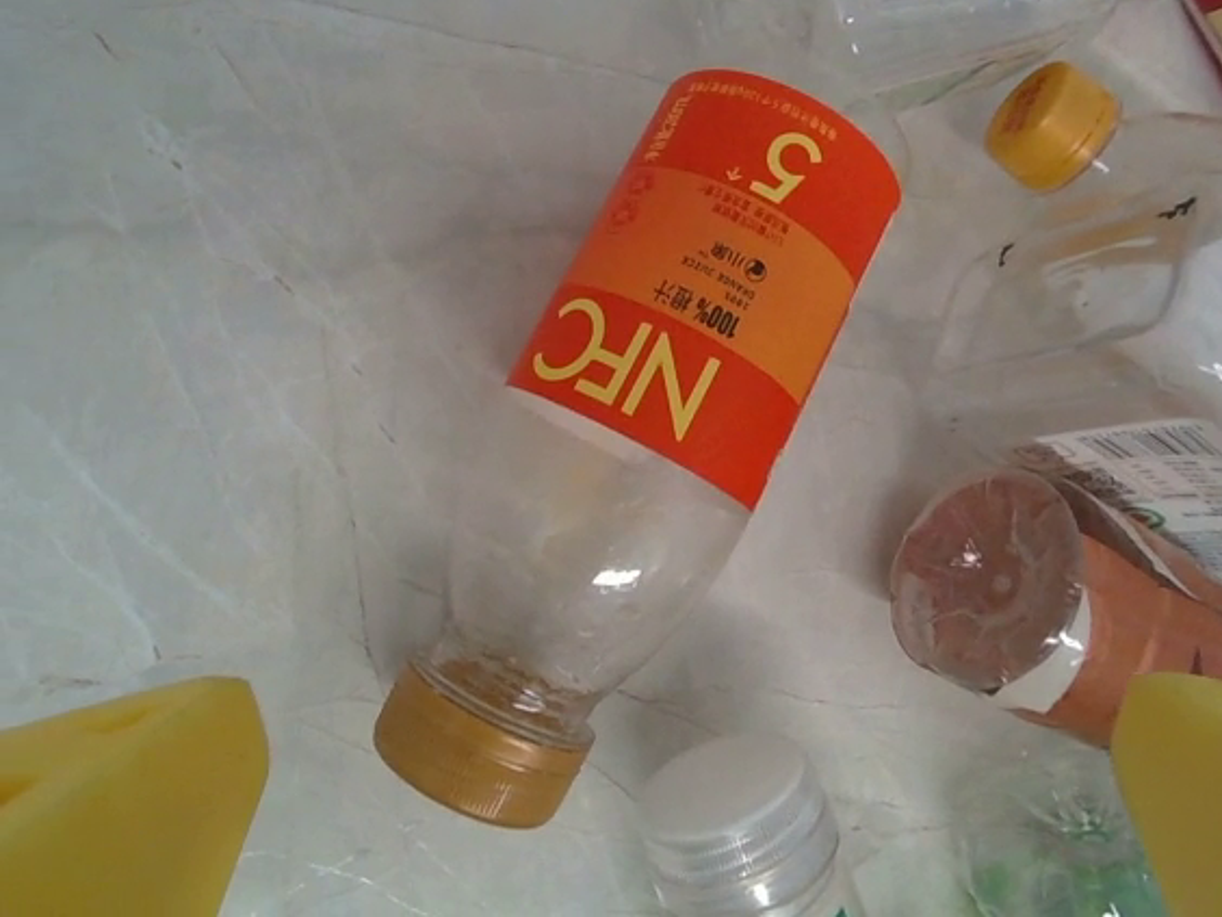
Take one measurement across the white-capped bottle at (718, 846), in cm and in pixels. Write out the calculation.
Real size ≈ 3.8 cm
Opposite edges: (653, 865), (832, 814)
Apparent size = √((832 - 653)² + (865 - 814)²) = 186 px
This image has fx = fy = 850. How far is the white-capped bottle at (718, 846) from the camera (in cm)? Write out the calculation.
Depth = focal length · real size / apparent size = 850 · 3.8 / 186 = 17.4 cm
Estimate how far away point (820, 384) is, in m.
0.233
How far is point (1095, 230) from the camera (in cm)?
19.9
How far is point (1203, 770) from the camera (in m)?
0.080
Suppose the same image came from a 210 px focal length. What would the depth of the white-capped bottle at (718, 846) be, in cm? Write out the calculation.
Depth = focal length · real size / apparent size = 210 · 3.8 / 186 = 4.3 cm
